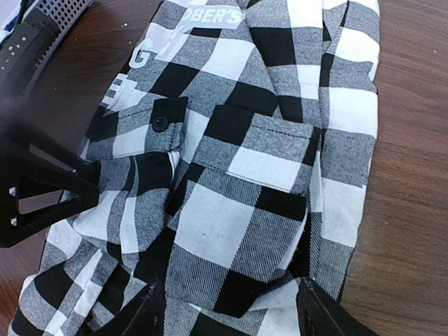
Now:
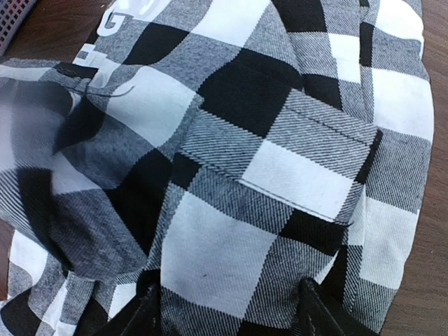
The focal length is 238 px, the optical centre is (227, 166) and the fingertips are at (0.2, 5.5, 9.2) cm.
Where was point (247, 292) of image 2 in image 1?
[233, 249]
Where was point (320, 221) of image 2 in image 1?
[281, 193]
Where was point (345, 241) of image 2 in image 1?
[309, 210]
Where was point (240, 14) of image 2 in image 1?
[234, 56]
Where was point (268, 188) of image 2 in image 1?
[244, 175]
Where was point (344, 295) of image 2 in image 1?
[310, 251]
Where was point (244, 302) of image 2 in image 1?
[231, 256]
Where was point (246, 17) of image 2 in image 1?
[238, 58]
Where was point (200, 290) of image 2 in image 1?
[199, 246]
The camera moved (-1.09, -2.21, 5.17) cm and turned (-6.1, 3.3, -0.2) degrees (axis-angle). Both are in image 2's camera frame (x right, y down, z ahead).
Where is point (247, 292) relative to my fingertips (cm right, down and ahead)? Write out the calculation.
In image 1: (233, 249)
Lens distortion: too large to triangulate
Depth ~ 8.3 cm
Right of the camera ~ 0.8 cm
Down from the camera ~ 4.9 cm
Offset = (right, down, depth) - fingertips = (0.8, 4.9, 8.3) - (0.2, 5.5, 9.2) = (0.6, -0.6, -0.9) cm
If I closed now, would that point be between the fingertips? yes
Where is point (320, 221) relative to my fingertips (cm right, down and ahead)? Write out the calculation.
In image 1: (281, 193)
Lens distortion: small
With the camera's turn undone = (281, 193) rotated by (6.1, -3.3, 0.2) degrees = (266, 168)
Shift in x = 266 - 320 = -54 px
Pixels from centre = 266 - 227 = 39 px
Depth = (focal length * move right - pixels from centre * move ahead) / shift = (238 * (-1.09) - 39 * 5.17) / (-54) = (-259.42 - 201.63) / (-54) = -461.05 / (-54) = 8.5 cm
Right of the camera ~ 3.6 cm
Down from the camera ~ 2.1 cm
Offset = (right, down, depth) - fingertips = (3.6, 2.1, 8.5) - (0.2, 5.5, 9.2) = (3.4, -3.4, -0.7) cm
If I closed now, would that point be between the fingertips? no
